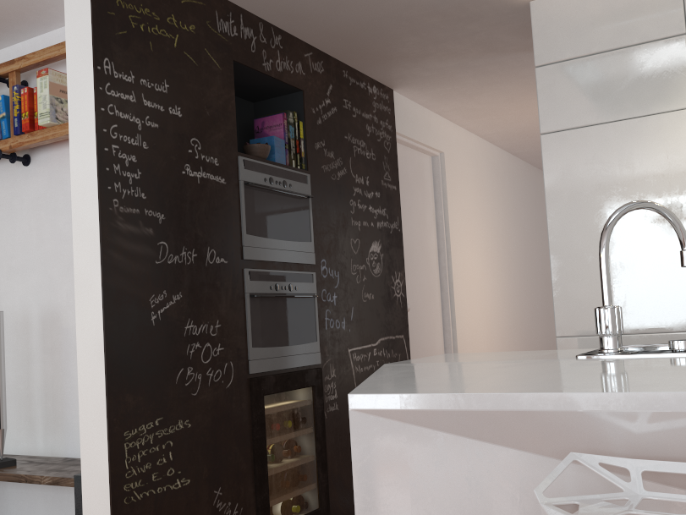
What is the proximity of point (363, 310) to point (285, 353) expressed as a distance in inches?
32.5

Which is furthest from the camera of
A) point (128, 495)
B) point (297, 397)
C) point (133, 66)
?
point (297, 397)

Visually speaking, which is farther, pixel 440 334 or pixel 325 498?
pixel 440 334

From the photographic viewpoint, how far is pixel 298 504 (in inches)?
137

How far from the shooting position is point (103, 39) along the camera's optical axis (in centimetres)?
273

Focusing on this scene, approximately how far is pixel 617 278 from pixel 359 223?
156cm

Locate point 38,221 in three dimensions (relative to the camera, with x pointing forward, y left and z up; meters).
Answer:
(3.62, 1.46, 0.17)

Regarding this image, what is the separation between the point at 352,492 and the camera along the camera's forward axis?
3926 mm

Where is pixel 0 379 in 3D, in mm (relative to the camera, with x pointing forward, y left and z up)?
(3321, 1518, -540)

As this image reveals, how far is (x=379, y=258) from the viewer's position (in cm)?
446

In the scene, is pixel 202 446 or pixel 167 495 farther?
pixel 202 446

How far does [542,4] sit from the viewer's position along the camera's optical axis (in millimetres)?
3419

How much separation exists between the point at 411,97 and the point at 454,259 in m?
1.24

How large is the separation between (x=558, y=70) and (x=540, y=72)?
0.08m

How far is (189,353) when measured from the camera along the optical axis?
2956mm

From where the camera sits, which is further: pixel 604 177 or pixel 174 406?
pixel 604 177

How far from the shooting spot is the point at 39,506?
11.6 ft

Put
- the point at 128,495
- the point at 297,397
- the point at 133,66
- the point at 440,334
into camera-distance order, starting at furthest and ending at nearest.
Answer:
the point at 440,334
the point at 297,397
the point at 133,66
the point at 128,495

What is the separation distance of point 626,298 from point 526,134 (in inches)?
132

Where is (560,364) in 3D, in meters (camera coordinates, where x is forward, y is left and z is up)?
(1.79, -0.52, -0.26)

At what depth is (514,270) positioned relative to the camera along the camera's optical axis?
6.77 metres

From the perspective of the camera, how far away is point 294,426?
3517 mm

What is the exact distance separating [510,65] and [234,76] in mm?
1789
